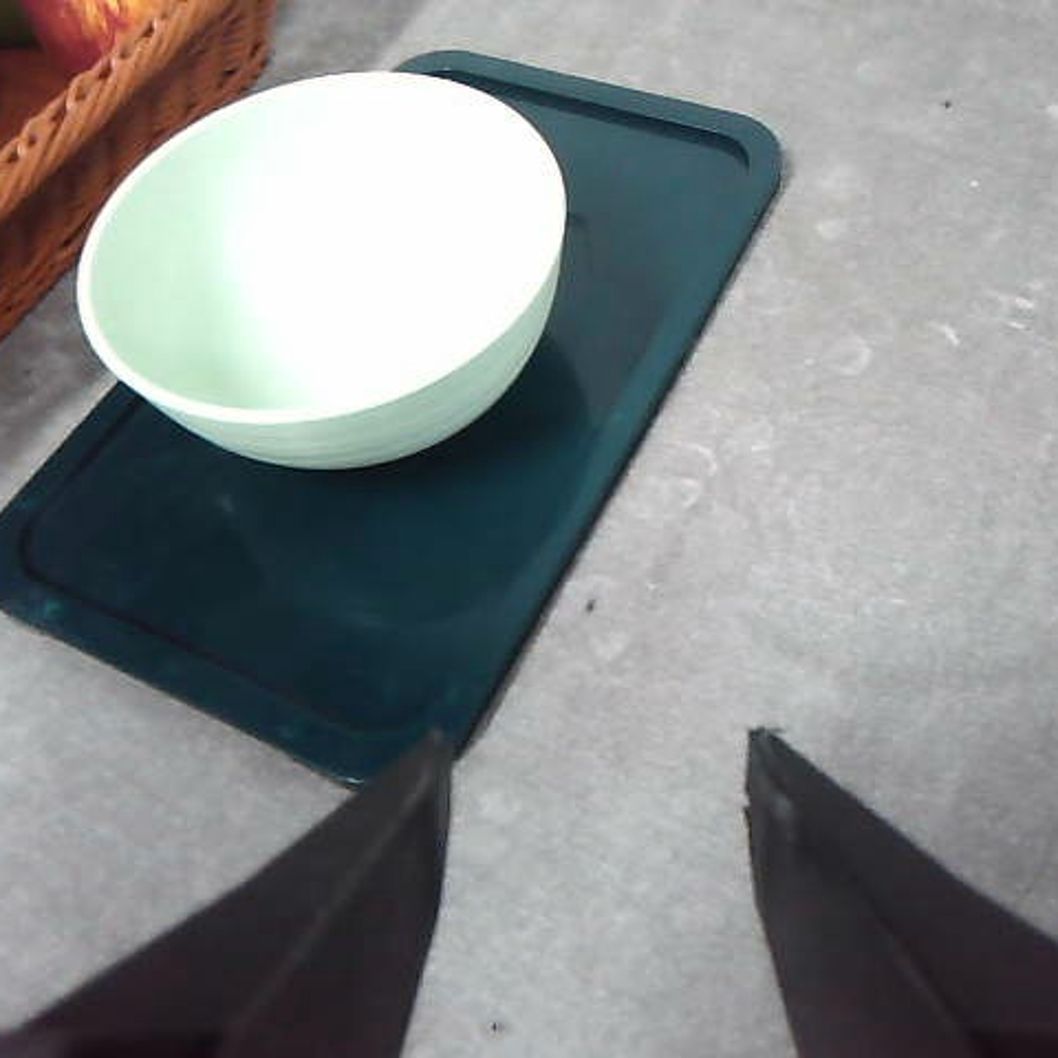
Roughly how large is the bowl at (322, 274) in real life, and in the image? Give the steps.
Actual span ≈ 12.8 cm
Opposite edges: (80, 270), (558, 270)
Span in pixels = 558 - 80 = 478 px
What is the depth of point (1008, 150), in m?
0.356
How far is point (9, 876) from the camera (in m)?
0.252
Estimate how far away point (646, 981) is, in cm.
22.9
